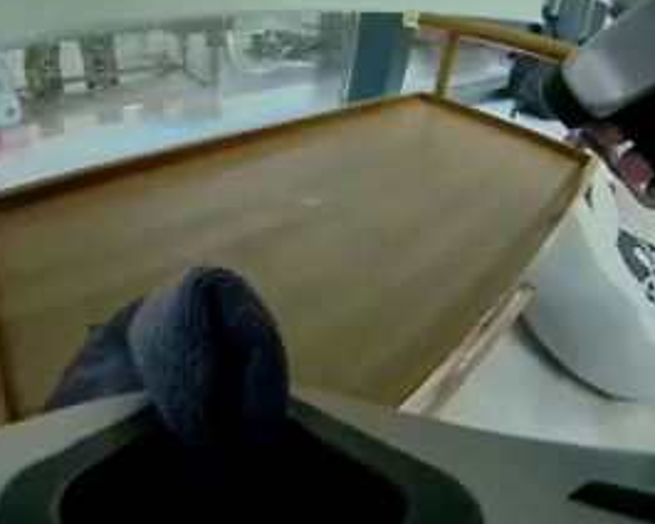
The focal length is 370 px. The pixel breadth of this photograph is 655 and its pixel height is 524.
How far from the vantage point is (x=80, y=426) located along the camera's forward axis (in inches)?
2.75

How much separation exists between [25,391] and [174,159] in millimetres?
250

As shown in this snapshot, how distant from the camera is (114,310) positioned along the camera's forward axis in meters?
0.198

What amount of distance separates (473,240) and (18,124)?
2.911 ft

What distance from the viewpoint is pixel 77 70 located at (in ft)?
2.030

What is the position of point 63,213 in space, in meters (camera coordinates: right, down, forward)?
(-0.205, -0.033, 0.242)

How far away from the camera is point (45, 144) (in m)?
0.666

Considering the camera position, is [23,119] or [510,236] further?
[23,119]

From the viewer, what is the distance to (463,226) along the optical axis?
1.091 feet

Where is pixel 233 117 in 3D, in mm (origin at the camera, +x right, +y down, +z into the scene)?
(-226, -364, 871)

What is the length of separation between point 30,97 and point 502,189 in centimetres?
88.1

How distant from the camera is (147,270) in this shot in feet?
0.744

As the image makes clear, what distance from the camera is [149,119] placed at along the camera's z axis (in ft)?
2.617

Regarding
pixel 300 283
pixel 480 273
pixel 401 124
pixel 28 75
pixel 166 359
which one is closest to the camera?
pixel 166 359

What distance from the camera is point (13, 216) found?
8.82 inches

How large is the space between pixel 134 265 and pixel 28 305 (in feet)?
0.241

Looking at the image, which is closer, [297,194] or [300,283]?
[300,283]
